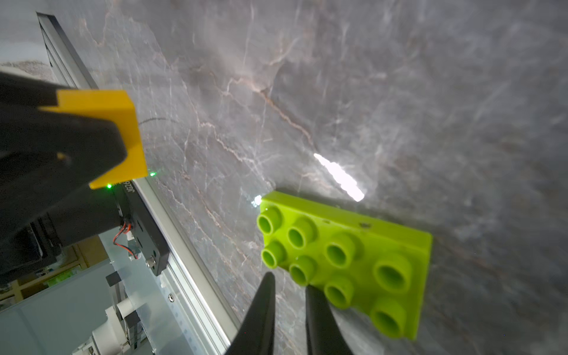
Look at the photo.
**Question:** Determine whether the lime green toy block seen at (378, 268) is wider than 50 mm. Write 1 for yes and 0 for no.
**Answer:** 0

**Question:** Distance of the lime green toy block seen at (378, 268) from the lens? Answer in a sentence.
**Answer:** I'd estimate 59 mm.

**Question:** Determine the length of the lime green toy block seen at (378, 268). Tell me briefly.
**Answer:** Somewhere around 58 mm.

